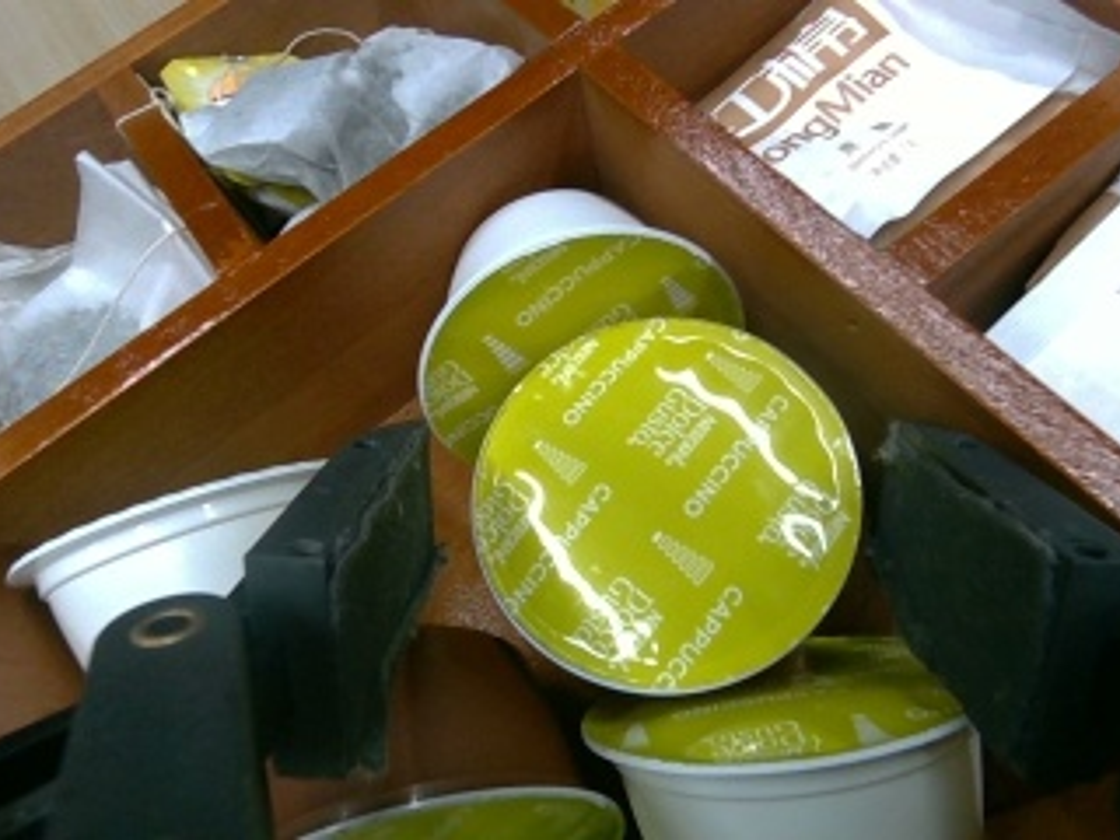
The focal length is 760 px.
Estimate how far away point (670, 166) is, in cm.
11.4
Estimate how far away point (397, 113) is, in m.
0.130
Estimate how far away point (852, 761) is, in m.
0.076
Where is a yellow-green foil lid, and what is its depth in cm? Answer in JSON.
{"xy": [666, 498], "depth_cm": 10.1}
